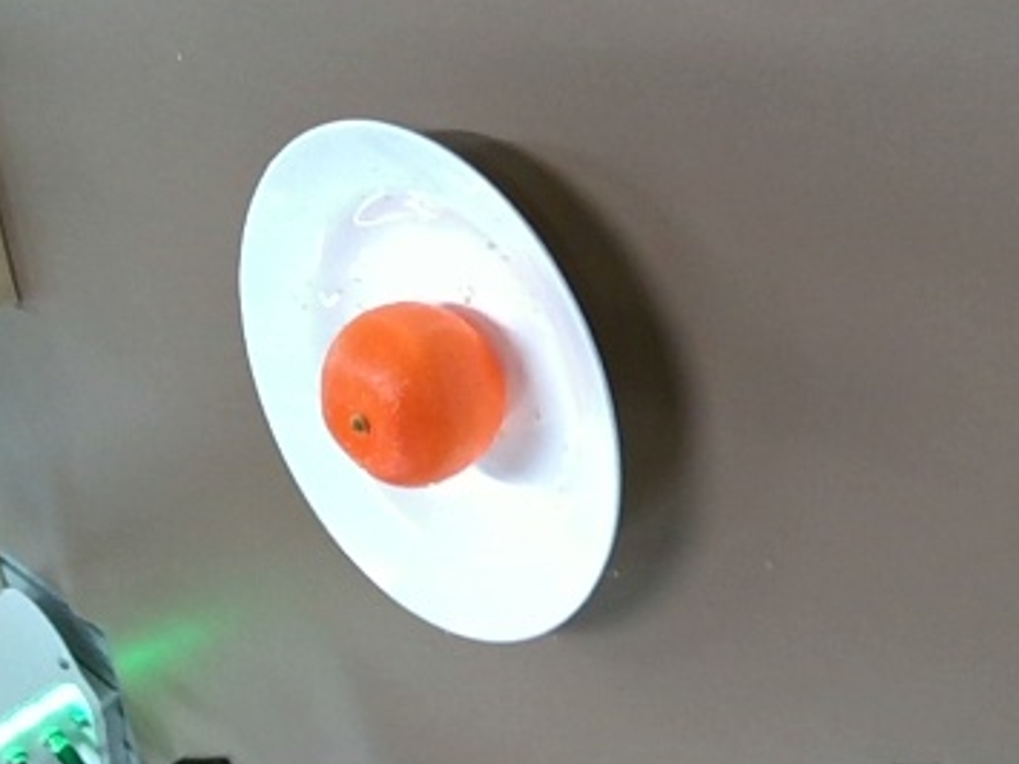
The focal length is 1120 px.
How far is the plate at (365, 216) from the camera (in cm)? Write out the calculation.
True span ≈ 22.1 cm
Edge pixels: (306, 132), (554, 628)
Span in the image = √((554 - 306)² + (628 - 132)²) = 555 px
Depth = focal length × true span / span in the image = 1120 × 22.1 / 555 = 44.6 cm
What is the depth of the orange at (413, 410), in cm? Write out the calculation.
True span ≈ 7.2 cm
Edge pixels: (413, 303), (413, 486)
Span in the image = 486 - 303 = 183 px
Depth = focal length × true span / span in the image = 1120 × 7.2 / 183 = 44.1 cm
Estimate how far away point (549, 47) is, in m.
0.395
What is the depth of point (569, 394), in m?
0.435
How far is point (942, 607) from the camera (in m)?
0.369
